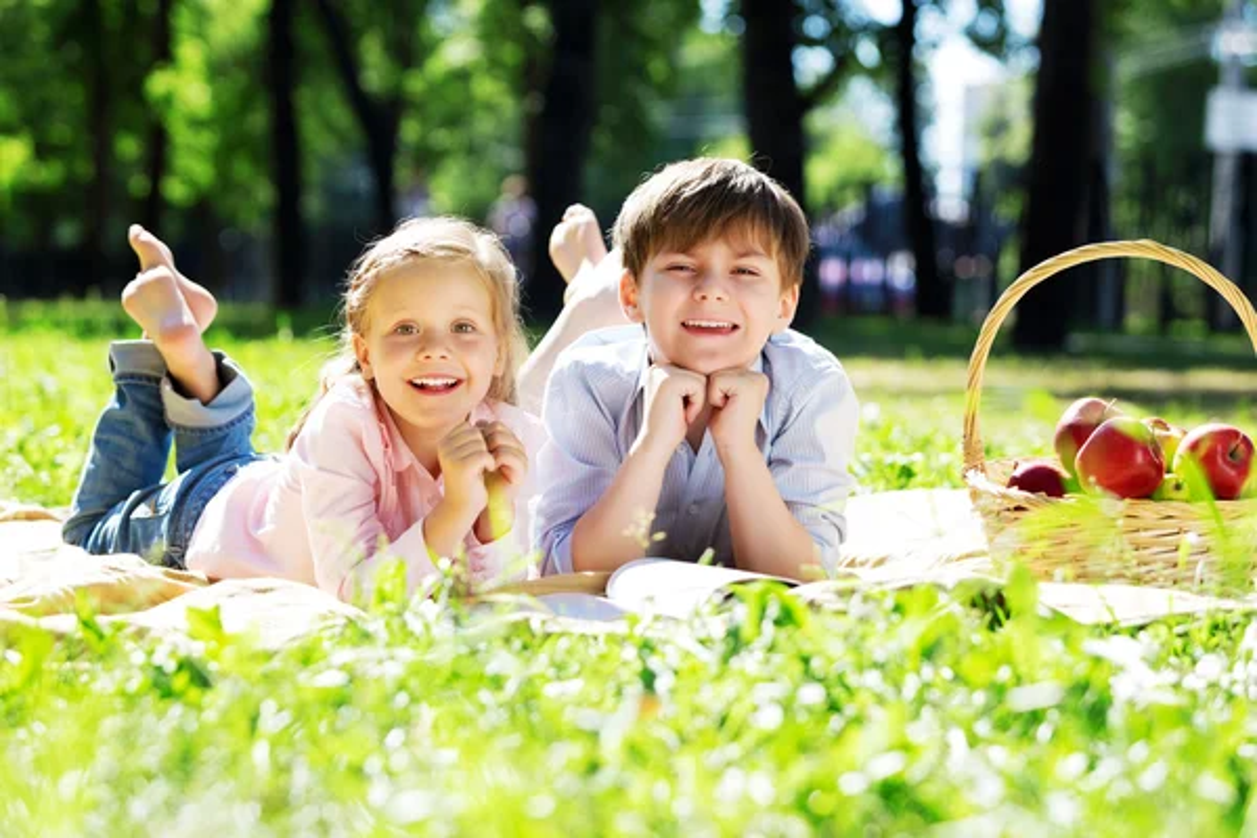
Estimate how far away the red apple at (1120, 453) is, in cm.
360.7
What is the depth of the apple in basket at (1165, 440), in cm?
397.3
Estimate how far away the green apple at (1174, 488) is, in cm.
363.1
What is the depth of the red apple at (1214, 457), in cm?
366.4
